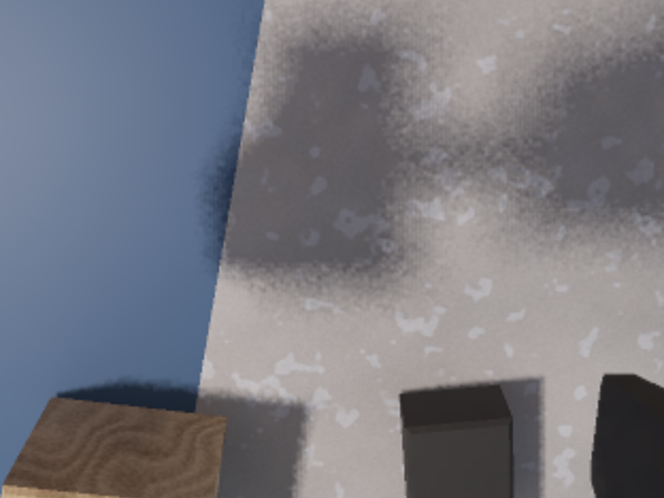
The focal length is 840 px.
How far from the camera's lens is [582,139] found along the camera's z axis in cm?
17.6

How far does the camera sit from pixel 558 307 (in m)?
0.190

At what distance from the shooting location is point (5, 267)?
7.26 inches

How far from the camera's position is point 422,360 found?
19.4cm

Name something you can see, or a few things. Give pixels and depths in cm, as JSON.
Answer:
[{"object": "block", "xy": [458, 473], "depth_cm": 18.7}]

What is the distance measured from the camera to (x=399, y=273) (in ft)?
0.611

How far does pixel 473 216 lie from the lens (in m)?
0.182
